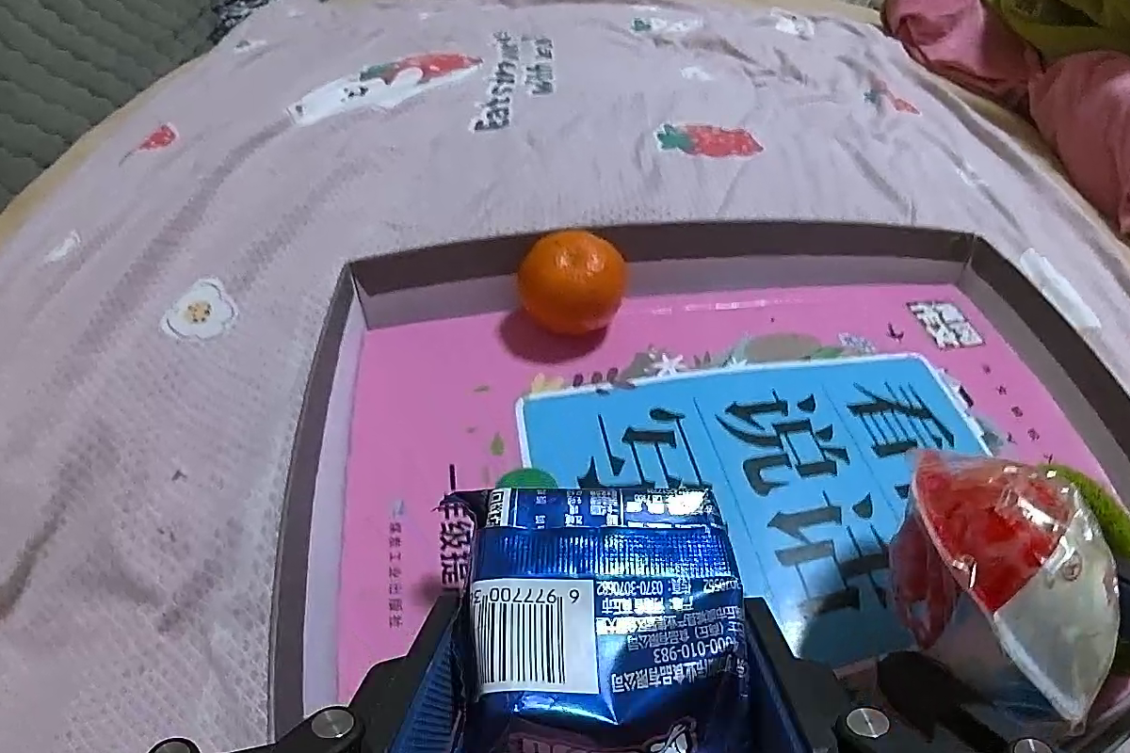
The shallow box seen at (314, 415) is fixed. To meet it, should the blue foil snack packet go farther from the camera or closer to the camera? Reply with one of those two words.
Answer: farther
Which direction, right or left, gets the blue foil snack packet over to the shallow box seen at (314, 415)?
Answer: left
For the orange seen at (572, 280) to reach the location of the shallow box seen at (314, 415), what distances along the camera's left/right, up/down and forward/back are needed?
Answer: left 74 mm, down 48 mm, back 37 mm
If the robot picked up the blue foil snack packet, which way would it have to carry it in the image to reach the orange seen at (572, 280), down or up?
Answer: up
